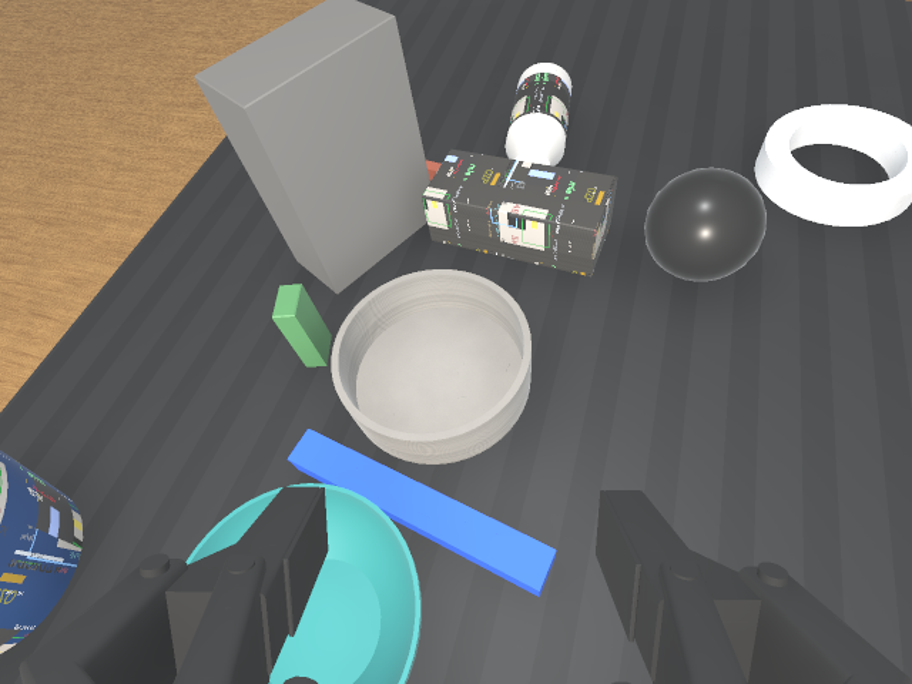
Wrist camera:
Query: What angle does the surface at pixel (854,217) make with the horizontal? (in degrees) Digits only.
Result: 90
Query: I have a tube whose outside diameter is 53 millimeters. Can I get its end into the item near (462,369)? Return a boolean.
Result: true
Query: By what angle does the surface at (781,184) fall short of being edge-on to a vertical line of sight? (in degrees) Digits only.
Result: 1
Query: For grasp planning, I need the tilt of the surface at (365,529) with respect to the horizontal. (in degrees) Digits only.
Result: 55
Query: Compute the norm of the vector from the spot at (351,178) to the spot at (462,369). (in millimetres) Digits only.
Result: 146
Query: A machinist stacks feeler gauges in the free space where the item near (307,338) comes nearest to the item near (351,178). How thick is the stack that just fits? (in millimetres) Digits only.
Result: 38
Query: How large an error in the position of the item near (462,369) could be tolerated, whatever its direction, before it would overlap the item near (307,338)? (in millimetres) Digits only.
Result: 19
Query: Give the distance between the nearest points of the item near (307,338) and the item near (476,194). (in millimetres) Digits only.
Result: 111
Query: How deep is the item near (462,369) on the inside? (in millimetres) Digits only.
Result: 36
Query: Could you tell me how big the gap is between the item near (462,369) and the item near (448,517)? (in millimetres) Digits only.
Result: 11
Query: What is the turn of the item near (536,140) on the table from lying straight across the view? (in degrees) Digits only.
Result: 79
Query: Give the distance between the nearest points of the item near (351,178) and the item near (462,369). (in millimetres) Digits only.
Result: 50
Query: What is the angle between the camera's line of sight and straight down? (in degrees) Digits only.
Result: 34
